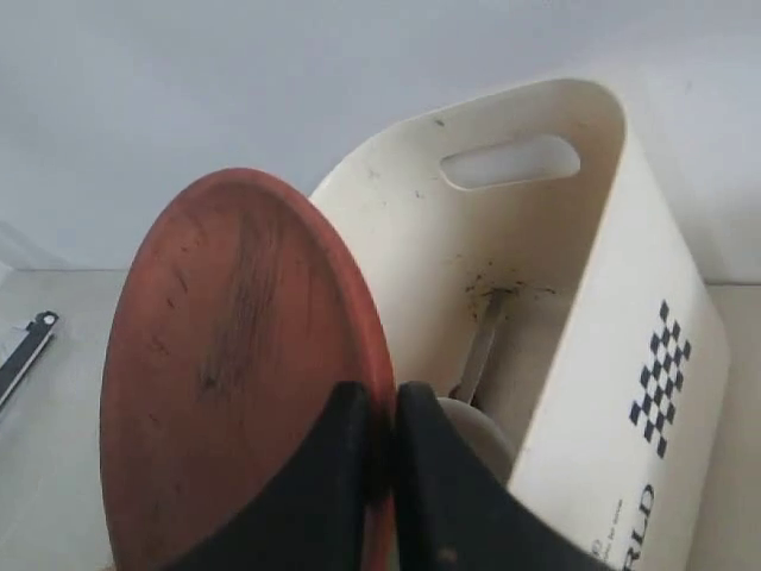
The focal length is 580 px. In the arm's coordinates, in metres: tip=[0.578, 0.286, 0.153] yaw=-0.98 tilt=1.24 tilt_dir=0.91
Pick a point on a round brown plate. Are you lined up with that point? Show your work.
Round brown plate: at (232, 368)
Where the gripper would land if it went straight down: (570, 532)
Offset right in the image ≈ -0.046 m
Offset up in the image ≈ 0.030 m
Image right, in the arm's axes = (cos(yaw), sin(yaw)) = (cos(-0.98), sin(-0.98)) = (0.557, -0.830)
Image up, in the arm's axes = (-sin(yaw), cos(yaw)) = (0.830, 0.557)
Move = offset right * image right + offset up * image up = -0.046 * (0.557, -0.830) + 0.030 * (0.830, 0.557) = (-0.001, 0.055) m
Goal = tip + move = (0.578, 0.286) + (-0.001, 0.055) = (0.577, 0.341) m
Distance to move = sqrt((-0.001)^2 + 0.055^2) = 0.055 m
Lined up (within 0.02 m)? 0.055 >= 0.02, so no
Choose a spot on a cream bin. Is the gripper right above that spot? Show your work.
Cream bin: at (618, 358)
Where the gripper would land if it went straight down: (570, 532)
Offset right in the image ≈ 0.027 m
Offset up in the image ≈ 0.046 m
Image right, in the arm's axes = (cos(yaw), sin(yaw)) = (cos(-0.98), sin(-0.98)) = (0.557, -0.830)
Image up, in the arm's axes = (-sin(yaw), cos(yaw)) = (0.830, 0.557)
Move = offset right * image right + offset up * image up = 0.027 * (0.557, -0.830) + 0.046 * (0.830, 0.557) = (0.053, 0.003) m
Goal = tip + move = (0.578, 0.286) + (0.053, 0.003) = (0.631, 0.289) m
Distance to move = sqrt(0.053^2 + 0.003^2) = 0.053 m
Lined up (within 0.02 m)? 0.053 >= 0.02, so no
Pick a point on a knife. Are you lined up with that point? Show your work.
Knife: at (478, 345)
Where the gripper would land if it went straight down: (570, 532)
Offset right in the image ≈ -0.079 m
Offset up in the image ≈ 0.155 m
Image right, in the arm's axes = (cos(yaw), sin(yaw)) = (cos(-0.98), sin(-0.98)) = (0.557, -0.830)
Image up, in the arm's axes = (-sin(yaw), cos(yaw)) = (0.830, 0.557)
Move = offset right * image right + offset up * image up = -0.079 * (0.557, -0.830) + 0.155 * (0.830, 0.557) = (0.085, 0.152) m
Goal = tip + move = (0.578, 0.286) + (0.085, 0.152) = (0.663, 0.438) m
Distance to move = sqrt(0.085^2 + 0.152^2) = 0.174 m
Lined up (within 0.02 m)? 0.174 >= 0.02, so no
